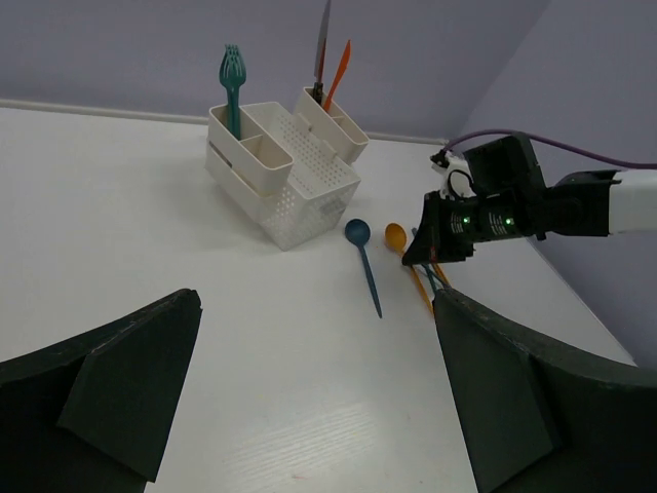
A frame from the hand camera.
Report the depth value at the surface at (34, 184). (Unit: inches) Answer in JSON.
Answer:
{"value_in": 19.0}
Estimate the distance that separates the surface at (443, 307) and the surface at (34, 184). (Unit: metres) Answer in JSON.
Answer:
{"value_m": 0.538}
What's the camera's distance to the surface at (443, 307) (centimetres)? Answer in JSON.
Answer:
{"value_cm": 14.0}
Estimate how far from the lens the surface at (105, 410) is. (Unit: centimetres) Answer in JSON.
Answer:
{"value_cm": 9.3}
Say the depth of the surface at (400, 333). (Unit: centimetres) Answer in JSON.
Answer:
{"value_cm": 54.8}
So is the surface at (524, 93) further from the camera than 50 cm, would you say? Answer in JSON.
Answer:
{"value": true}
